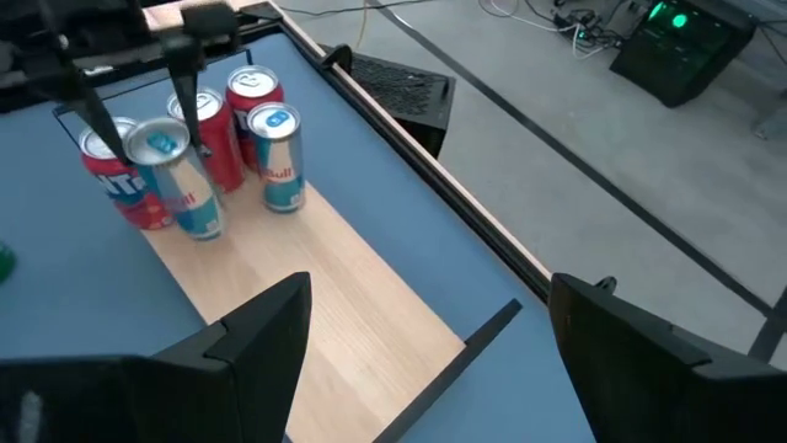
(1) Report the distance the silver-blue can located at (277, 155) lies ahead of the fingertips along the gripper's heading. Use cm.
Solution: 31.5
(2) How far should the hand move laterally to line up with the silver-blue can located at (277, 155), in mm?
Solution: left 138
